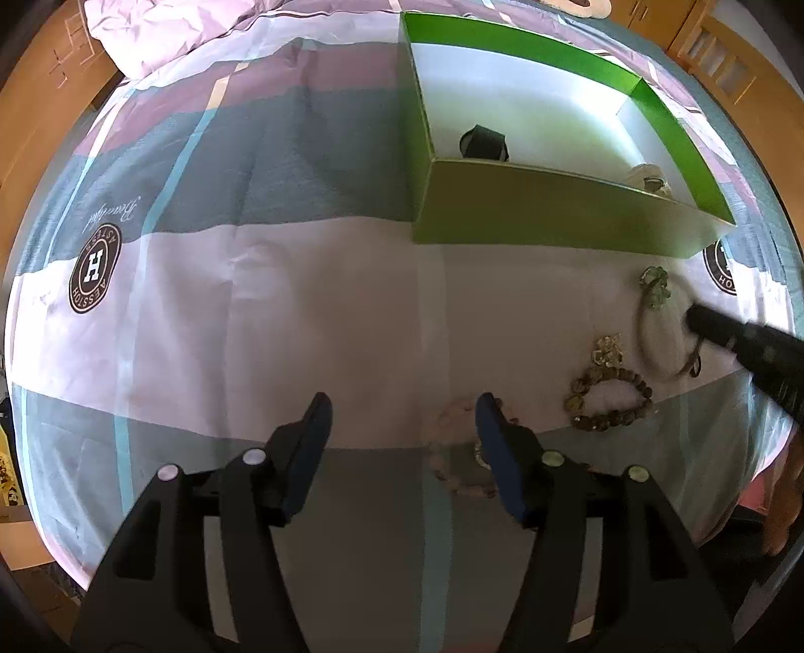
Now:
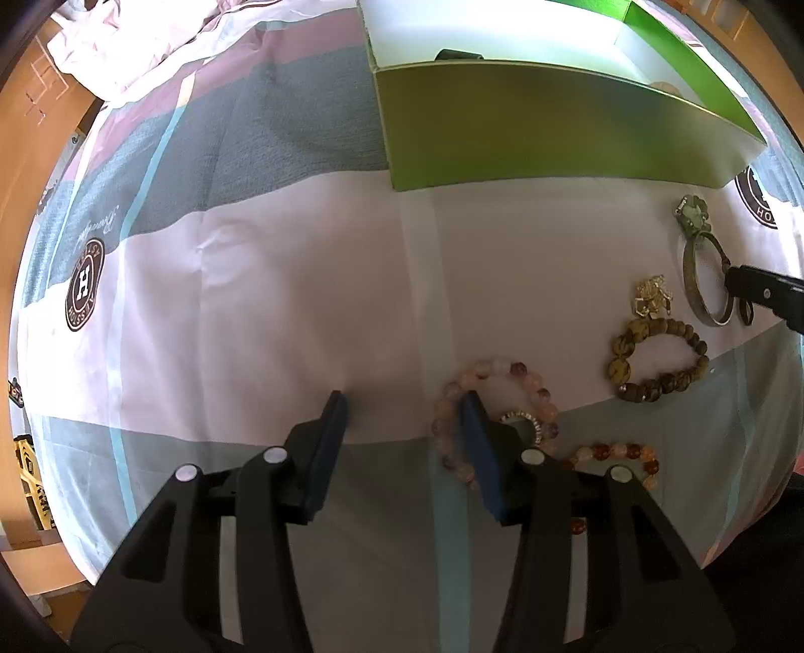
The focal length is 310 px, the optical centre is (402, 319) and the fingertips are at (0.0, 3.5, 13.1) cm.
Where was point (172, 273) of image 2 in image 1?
[200, 278]
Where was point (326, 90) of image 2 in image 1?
[357, 133]
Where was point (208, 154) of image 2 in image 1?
[241, 171]
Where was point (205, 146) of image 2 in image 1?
[238, 161]
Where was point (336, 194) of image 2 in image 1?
[363, 237]
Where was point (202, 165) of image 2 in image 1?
[235, 180]
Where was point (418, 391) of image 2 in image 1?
[416, 414]
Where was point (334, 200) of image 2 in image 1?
[361, 242]
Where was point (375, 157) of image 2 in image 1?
[398, 210]
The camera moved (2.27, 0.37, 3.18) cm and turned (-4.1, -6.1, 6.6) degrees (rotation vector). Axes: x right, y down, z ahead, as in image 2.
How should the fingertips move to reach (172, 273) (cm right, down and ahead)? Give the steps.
In image 1: (200, 278)
Lens distortion: too large to triangulate
Depth by eye: about 14.4 cm
Right of the camera: about -13.5 cm
Down from the camera: about -2.8 cm
Offset = (right, down, depth) - fingertips = (-13.5, -2.8, 14.4) - (0.0, 3.5, 13.1) = (-13.5, -6.3, 1.3) cm
Would the fingertips close on that exact spot? no
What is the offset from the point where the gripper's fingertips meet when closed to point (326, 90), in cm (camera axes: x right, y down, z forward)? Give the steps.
In image 1: (357, 133)
Lens distortion: too large to triangulate
Depth by eye: about 16.6 cm
Right of the camera: about -5.2 cm
Down from the camera: about -15.8 cm
Offset = (right, down, depth) - fingertips = (-5.2, -15.8, 16.6) - (0.0, 3.5, 13.1) = (-5.2, -19.3, 3.5) cm
Would the fingertips close on that exact spot? no
